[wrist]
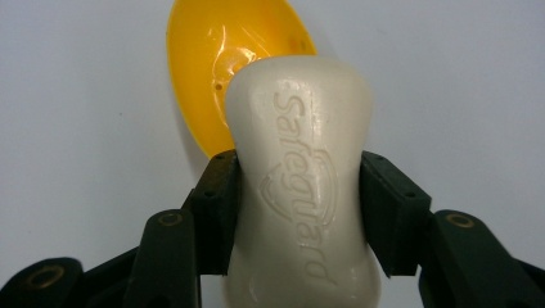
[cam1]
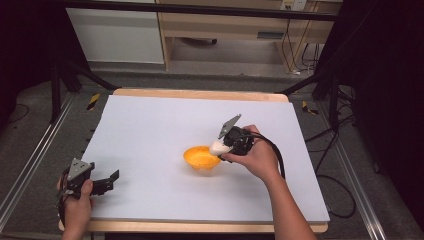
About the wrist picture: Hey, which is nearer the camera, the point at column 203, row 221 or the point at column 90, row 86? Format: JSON {"estimate": "point at column 203, row 221"}
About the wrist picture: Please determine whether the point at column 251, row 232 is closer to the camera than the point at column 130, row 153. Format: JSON {"estimate": true}
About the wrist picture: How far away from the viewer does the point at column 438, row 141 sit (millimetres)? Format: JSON {"estimate_mm": 206}
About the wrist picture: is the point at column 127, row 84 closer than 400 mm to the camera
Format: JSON {"estimate": true}
